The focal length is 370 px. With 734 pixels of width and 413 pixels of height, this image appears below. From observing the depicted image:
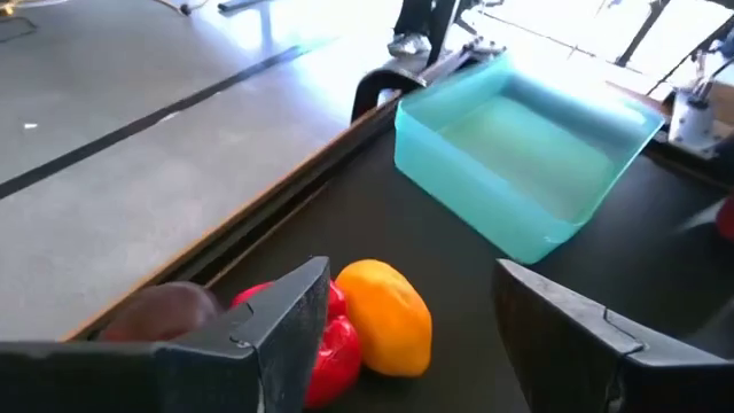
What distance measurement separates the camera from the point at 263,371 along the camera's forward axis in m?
0.063

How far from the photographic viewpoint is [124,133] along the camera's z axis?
4.937 feet

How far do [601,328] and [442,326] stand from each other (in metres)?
0.215

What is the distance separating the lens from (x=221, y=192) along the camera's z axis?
1383 millimetres

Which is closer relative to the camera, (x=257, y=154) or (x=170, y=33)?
(x=257, y=154)

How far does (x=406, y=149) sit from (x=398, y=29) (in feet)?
6.640

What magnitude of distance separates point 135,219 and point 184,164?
0.295 meters

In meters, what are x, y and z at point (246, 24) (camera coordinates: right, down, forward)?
(-0.764, -1.140, 2.264)

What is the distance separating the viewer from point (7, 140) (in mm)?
1382

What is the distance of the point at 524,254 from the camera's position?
1.027 ft

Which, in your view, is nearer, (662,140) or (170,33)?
(662,140)

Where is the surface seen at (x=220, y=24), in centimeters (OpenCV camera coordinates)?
(-89.9, -111.6, 221.3)

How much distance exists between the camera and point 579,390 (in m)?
0.064

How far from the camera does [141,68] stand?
1809 mm

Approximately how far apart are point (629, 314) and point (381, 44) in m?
2.375

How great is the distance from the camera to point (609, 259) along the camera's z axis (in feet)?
1.107

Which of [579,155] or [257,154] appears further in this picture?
[257,154]
